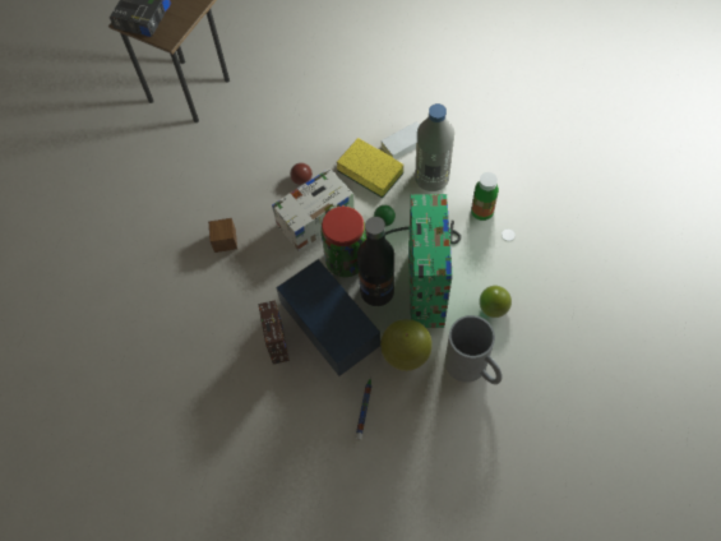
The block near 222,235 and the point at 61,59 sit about 0.59 m from each other.
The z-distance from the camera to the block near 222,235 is 1.43 m.
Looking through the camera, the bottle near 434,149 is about 1.39 m away.
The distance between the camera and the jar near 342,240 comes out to 1.32 m.
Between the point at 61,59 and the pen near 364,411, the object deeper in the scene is the point at 61,59.
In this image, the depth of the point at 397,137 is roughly 1.54 m.
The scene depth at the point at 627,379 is 1.33 m.
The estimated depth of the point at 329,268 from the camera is 1.42 m.
